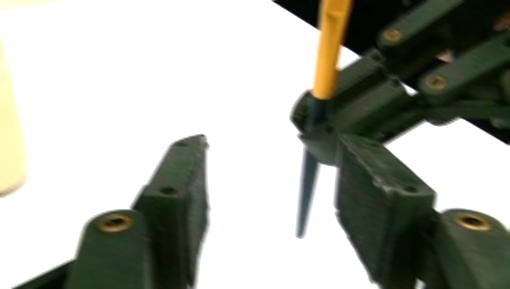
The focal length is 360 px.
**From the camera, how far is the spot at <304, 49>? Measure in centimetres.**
roughly 46.5 centimeters

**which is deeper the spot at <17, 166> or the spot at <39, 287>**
the spot at <17, 166>

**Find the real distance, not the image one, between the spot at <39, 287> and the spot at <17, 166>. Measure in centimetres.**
roughly 16.4 centimeters

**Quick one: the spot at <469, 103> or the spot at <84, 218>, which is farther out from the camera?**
the spot at <84, 218>

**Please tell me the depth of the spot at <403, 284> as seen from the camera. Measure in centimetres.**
roughly 8.1 centimeters

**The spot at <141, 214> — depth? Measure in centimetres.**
roughly 7.4 centimeters

